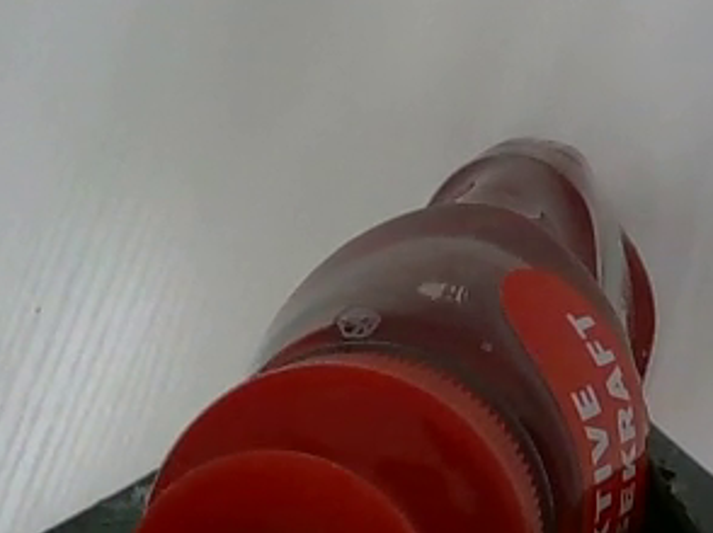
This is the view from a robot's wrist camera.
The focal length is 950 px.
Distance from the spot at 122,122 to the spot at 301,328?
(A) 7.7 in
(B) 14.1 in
A
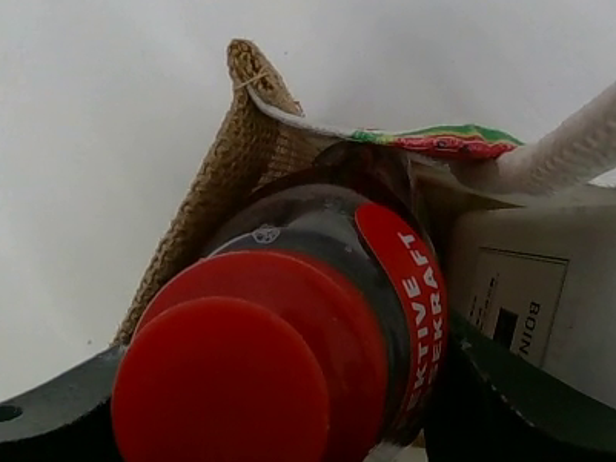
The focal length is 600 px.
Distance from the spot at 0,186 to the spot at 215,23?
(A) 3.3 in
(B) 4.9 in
B
